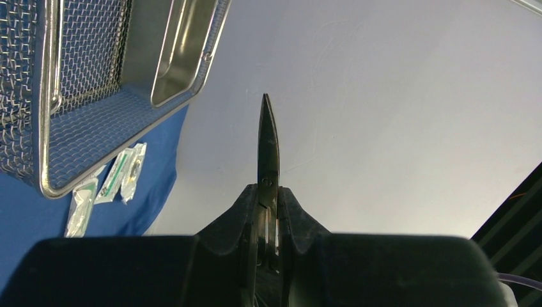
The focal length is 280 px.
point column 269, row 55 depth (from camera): 0.66 meters
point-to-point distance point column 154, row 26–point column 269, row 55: 0.41 meters
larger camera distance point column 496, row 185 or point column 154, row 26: point column 496, row 185
